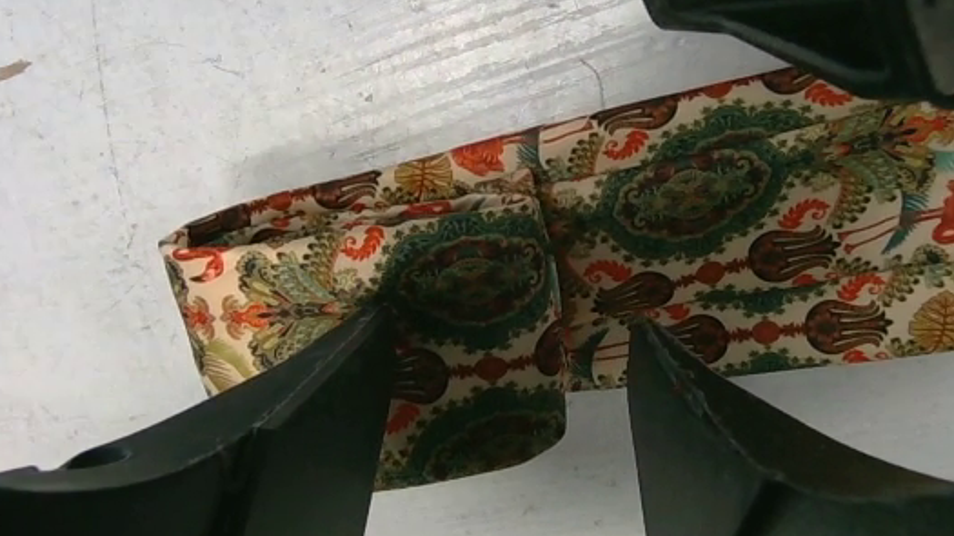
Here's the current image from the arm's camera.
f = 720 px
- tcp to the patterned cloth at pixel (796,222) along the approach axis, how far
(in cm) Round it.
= 2
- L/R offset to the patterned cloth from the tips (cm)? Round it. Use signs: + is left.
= -6
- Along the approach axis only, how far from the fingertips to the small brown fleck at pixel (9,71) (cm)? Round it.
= 7
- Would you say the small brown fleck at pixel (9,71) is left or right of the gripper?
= left
